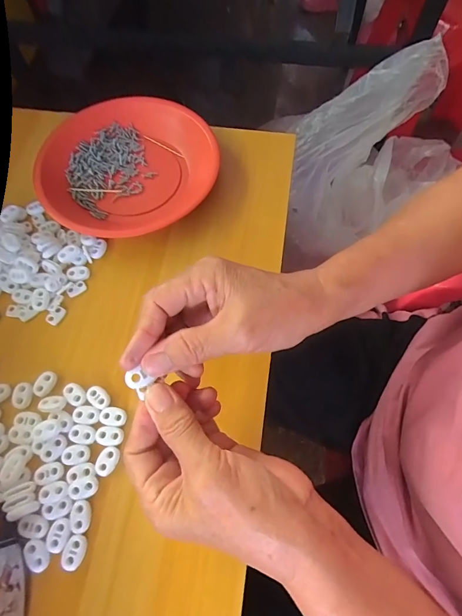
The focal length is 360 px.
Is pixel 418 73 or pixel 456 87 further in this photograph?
pixel 456 87

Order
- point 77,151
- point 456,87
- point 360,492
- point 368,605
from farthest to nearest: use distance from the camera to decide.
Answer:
point 456,87 → point 77,151 → point 360,492 → point 368,605

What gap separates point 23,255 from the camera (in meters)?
0.36

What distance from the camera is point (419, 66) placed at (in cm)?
47.6

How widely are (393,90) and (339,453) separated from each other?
0.49m

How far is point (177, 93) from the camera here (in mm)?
1165

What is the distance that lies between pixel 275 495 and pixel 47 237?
1.080 feet

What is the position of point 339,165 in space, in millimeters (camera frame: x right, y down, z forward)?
(170, -224, 572)

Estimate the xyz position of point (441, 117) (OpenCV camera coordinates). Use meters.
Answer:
(0.663, -0.602, 1.151)

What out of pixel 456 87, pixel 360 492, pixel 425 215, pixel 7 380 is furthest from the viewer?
pixel 456 87

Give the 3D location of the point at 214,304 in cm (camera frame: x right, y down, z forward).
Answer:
(-1.0, -0.2, 23.5)

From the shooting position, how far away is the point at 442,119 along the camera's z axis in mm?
1158

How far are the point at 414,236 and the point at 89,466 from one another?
31.2cm

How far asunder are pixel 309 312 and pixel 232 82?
3.697 ft

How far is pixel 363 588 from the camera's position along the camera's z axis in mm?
198

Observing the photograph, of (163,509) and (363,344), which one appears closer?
(163,509)

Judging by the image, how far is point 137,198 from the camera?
0.40 m

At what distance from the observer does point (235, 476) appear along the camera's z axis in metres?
0.20

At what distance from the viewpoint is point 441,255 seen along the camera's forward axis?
28.8cm

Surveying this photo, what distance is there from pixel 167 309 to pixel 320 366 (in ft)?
0.76

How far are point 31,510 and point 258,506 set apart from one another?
0.19 meters

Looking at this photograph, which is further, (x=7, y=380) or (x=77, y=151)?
(x=77, y=151)

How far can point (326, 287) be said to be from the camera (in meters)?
0.24
